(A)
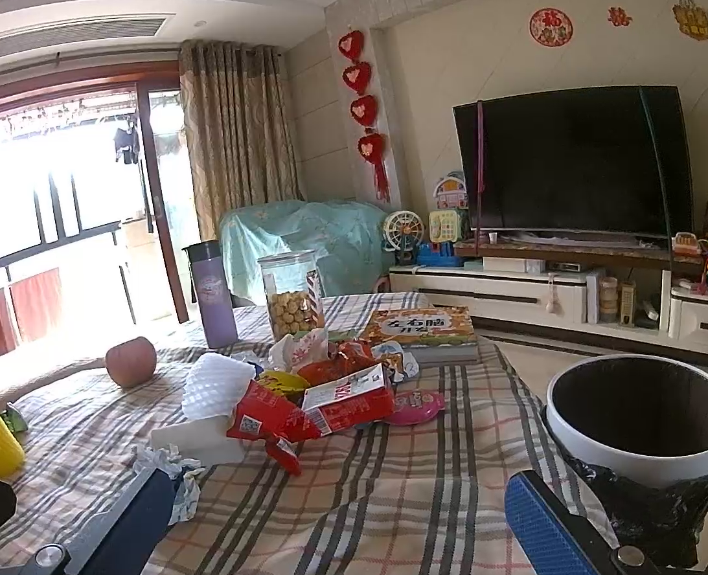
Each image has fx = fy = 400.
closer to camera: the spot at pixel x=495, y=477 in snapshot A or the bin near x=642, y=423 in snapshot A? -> spot at pixel x=495, y=477 in snapshot A
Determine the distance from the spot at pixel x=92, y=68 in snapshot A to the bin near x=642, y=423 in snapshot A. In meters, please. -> 3.12
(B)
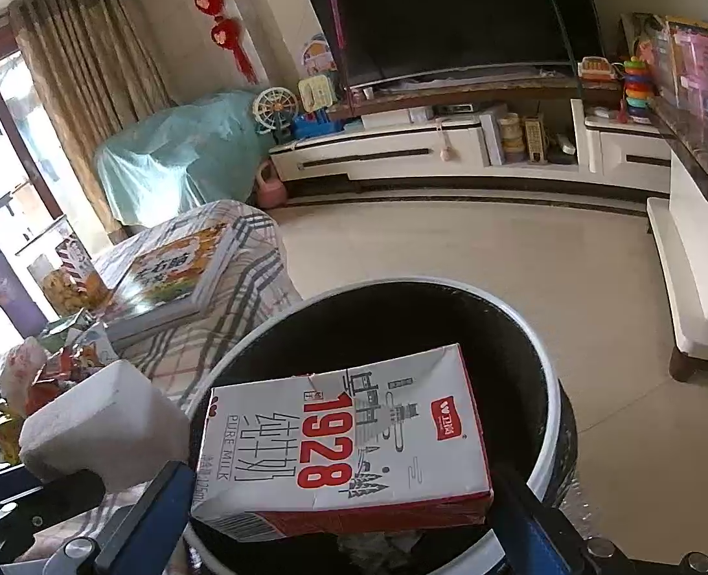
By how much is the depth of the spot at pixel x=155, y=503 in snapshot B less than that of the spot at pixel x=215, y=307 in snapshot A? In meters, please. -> 0.62
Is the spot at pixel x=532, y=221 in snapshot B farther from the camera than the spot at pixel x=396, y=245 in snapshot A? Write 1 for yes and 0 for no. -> 0
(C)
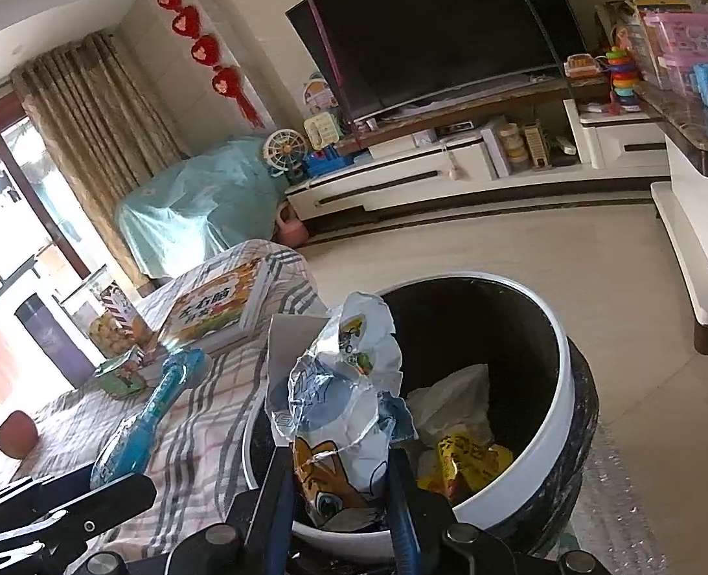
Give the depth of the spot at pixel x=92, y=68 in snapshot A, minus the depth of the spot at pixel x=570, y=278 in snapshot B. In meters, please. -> 0.97
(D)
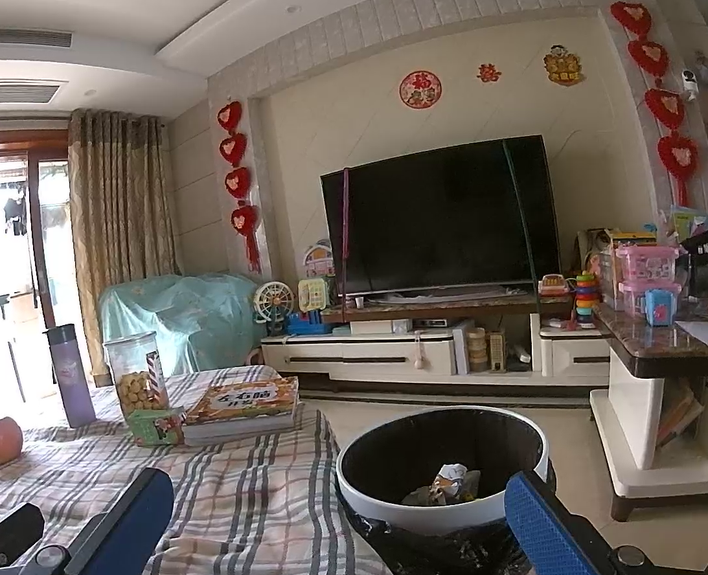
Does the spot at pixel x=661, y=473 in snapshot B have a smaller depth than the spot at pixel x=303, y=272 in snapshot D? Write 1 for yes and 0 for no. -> 1
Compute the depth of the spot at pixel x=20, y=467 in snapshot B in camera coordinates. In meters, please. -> 0.14
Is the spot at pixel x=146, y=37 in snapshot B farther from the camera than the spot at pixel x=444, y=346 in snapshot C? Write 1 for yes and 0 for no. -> 1
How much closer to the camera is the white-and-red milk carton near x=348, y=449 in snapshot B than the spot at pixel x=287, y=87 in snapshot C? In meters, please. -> 2.06
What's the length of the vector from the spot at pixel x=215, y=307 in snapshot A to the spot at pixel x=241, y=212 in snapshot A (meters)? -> 2.08
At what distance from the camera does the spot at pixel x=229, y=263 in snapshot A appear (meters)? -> 2.61
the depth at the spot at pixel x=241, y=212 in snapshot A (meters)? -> 2.63
